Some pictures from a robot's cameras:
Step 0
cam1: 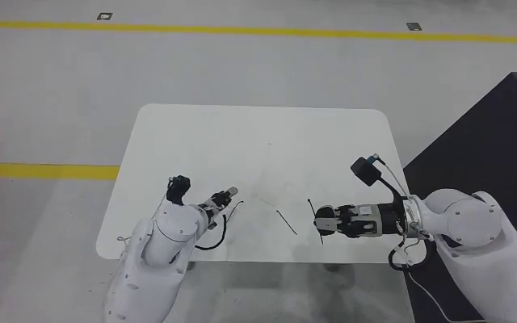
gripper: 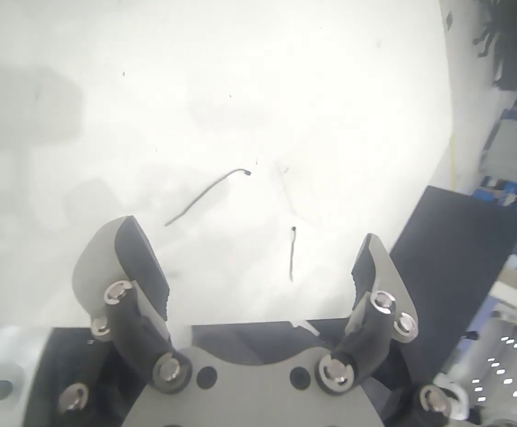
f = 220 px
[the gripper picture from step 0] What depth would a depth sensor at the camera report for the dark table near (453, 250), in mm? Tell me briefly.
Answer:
The dark table near (453, 250) sits about 708 millimetres away.
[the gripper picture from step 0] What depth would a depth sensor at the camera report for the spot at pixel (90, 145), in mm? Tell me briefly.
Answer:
Looks like 141 millimetres.
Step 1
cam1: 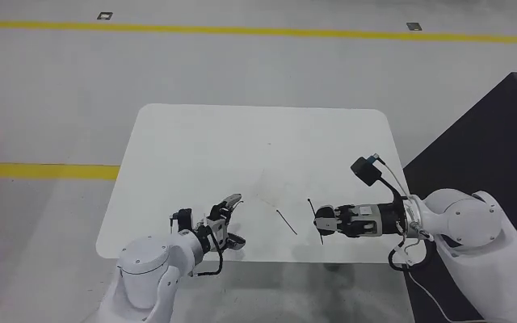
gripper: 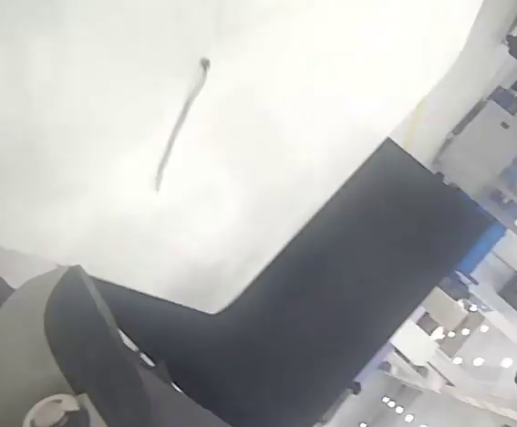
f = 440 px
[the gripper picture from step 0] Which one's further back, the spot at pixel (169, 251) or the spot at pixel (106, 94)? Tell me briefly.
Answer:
Probably the spot at pixel (169, 251).
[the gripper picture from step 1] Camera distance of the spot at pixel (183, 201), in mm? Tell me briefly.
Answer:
The spot at pixel (183, 201) sits about 373 millimetres away.
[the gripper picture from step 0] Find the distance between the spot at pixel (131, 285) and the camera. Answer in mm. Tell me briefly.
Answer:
78 millimetres.
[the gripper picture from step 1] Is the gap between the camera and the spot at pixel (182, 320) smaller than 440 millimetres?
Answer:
No.
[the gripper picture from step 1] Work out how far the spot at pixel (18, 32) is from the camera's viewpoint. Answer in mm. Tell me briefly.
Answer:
Maybe 192 millimetres.
